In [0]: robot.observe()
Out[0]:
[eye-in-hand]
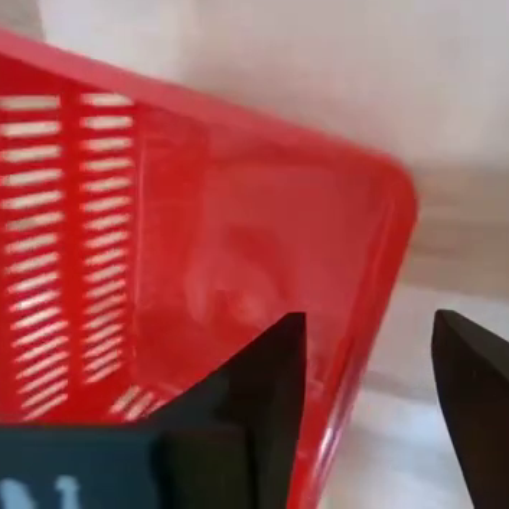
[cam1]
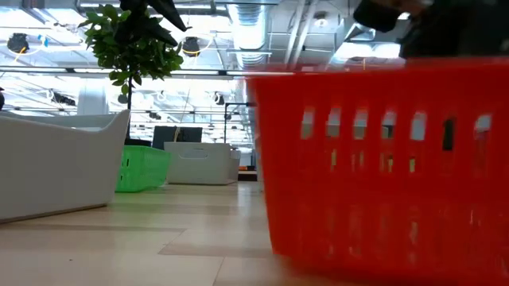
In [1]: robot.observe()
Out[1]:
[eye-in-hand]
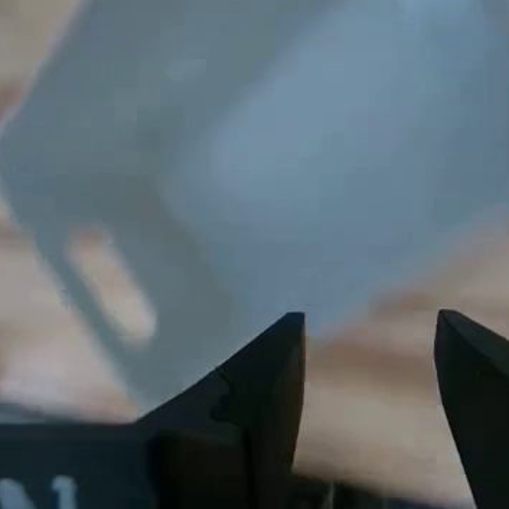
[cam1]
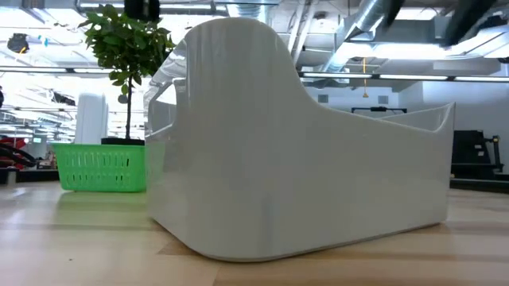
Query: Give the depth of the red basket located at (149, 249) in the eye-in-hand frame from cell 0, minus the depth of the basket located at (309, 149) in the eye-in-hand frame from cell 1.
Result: -2.6 in
